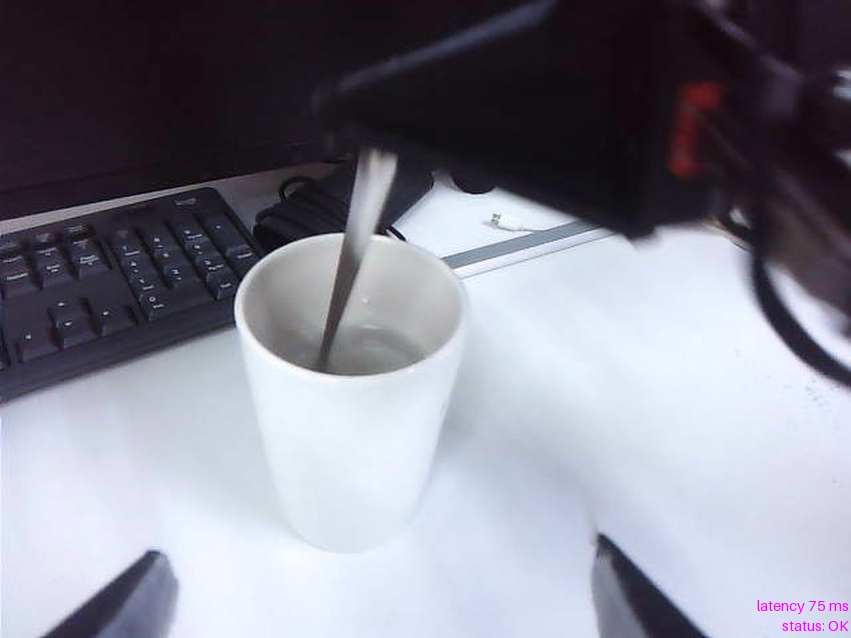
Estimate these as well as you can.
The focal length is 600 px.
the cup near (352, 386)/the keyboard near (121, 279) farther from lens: the keyboard
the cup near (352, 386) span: 13.4 centimeters
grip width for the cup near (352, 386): 7.3 centimeters
